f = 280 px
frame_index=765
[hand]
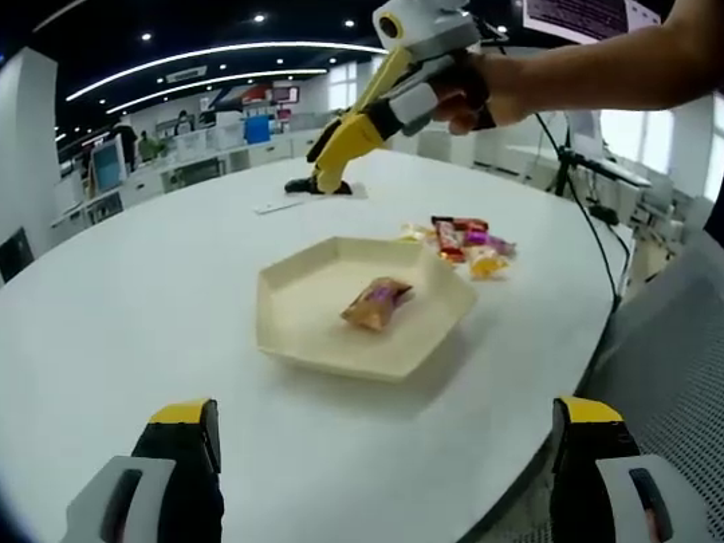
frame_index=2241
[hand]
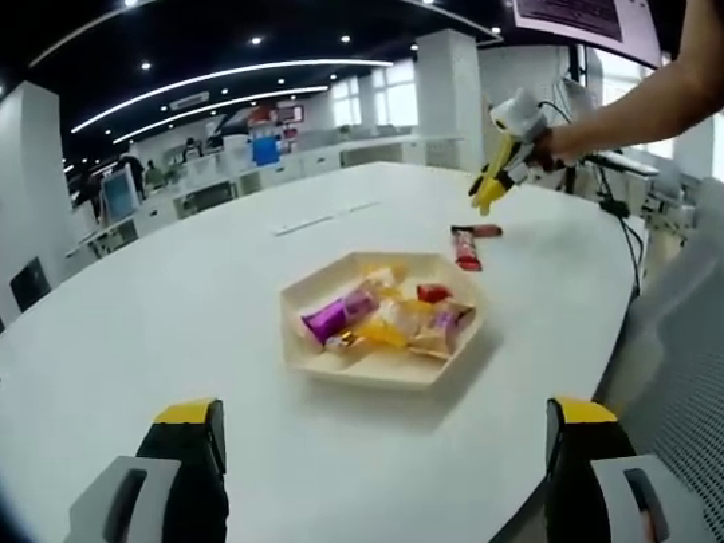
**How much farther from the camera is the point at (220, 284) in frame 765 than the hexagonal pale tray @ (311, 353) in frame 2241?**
8.1 cm.

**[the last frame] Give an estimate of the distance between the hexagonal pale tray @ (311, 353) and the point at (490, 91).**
533.6 cm.

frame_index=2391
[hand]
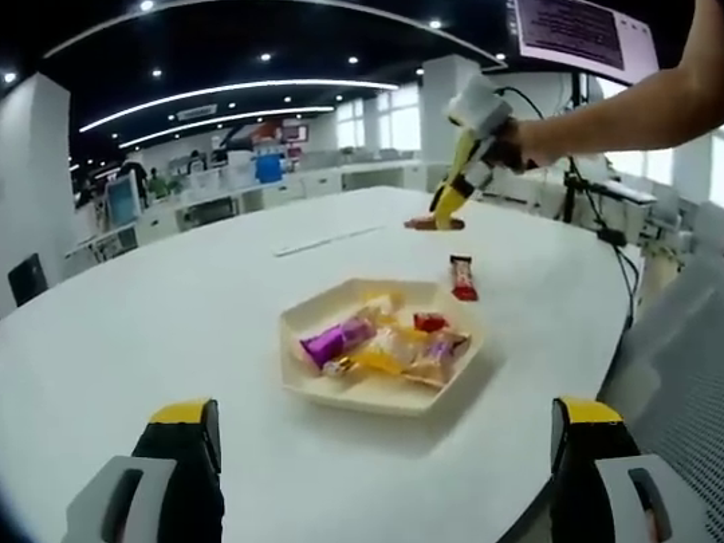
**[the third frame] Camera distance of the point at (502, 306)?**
34.7 cm.

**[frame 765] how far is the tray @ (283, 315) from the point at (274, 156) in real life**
239.7 cm.

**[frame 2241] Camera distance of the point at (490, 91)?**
385.2 cm.

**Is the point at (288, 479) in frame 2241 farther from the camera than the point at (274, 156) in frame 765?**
Nope.

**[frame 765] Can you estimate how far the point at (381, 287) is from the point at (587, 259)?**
37.7 cm.

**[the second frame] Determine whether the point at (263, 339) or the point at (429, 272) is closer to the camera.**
The point at (263, 339).

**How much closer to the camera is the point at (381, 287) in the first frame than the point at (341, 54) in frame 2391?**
354.2 cm.

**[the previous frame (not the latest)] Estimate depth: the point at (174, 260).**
55.6 cm.

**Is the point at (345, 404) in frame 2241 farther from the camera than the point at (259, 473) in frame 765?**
Yep.

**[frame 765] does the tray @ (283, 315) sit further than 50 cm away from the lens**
Nope.

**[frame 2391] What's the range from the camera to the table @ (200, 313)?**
39.0 cm.

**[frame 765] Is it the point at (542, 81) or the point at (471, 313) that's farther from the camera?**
The point at (471, 313).

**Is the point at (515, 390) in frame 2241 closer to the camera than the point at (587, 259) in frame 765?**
Yep.

